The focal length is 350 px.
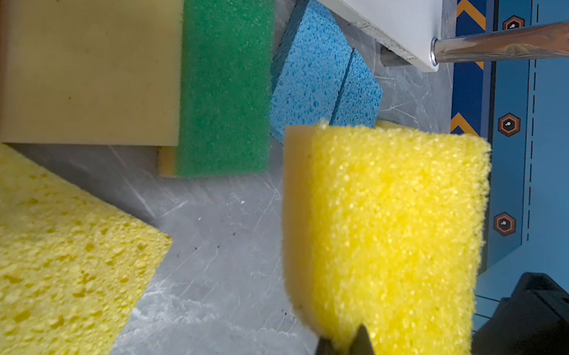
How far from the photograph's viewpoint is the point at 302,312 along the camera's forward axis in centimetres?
9.1

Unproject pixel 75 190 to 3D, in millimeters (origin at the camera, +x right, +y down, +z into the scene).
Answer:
(-88, 4, 173)

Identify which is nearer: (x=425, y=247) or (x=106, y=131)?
(x=425, y=247)

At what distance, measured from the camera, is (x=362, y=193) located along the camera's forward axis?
3.51 inches

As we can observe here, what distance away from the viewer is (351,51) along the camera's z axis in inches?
13.22

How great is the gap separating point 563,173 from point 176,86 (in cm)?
73.6

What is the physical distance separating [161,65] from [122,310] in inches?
4.53

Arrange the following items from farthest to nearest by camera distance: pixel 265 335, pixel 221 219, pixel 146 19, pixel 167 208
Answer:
pixel 265 335 → pixel 221 219 → pixel 167 208 → pixel 146 19

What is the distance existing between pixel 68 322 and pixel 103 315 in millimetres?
14

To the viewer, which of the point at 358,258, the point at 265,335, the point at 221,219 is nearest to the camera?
the point at 358,258

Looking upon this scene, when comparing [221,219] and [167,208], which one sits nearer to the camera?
[167,208]

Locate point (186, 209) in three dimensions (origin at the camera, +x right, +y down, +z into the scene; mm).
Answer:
(-58, 17, 234)

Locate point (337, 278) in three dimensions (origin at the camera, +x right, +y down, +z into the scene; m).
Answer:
(0.014, 0.023, 0.087)

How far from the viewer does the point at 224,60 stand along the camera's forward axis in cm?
21.8

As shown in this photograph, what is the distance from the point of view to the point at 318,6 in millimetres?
290

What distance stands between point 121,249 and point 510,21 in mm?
807

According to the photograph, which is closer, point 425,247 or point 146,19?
point 425,247

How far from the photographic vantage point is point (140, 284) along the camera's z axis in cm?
20.1

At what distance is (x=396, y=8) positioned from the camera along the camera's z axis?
293 mm

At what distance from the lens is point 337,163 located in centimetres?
8.6

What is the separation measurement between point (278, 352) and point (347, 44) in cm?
26.7

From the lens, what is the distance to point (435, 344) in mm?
106

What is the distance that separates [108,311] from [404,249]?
154mm
